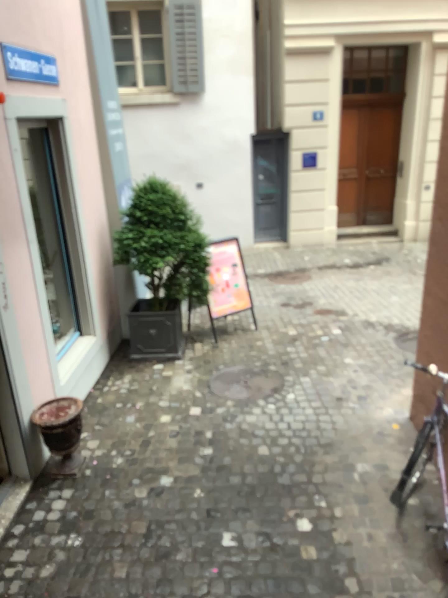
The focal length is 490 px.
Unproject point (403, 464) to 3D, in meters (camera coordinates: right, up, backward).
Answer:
(1.22, -1.17, -3.33)

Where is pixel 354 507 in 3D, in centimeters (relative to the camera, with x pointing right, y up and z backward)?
(82, -134, -307)

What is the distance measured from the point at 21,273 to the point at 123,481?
158 cm

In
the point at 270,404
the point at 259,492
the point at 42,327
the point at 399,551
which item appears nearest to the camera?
the point at 399,551

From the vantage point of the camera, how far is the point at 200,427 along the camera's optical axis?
3.94 metres

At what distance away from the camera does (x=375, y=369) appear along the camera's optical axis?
4766mm

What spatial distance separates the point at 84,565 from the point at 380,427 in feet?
7.61

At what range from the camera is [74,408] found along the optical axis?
3.45 meters

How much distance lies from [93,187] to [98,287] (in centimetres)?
100

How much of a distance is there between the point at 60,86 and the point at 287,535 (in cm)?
379

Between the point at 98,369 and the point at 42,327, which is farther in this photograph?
the point at 98,369

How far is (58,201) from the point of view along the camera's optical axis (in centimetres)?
439

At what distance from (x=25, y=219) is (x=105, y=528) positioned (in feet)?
6.75

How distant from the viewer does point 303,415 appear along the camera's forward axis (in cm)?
403

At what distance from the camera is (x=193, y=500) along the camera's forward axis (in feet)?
10.5

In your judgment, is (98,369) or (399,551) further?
(98,369)

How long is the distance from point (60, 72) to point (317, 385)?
11.5 feet

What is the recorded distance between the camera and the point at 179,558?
2.78 meters

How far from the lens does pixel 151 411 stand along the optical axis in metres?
4.23

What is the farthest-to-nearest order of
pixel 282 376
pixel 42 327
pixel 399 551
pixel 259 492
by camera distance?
1. pixel 282 376
2. pixel 42 327
3. pixel 259 492
4. pixel 399 551

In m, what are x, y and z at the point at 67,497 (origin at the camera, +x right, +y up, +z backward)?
(-1.03, -1.36, -3.26)

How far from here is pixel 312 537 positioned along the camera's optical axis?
113 inches
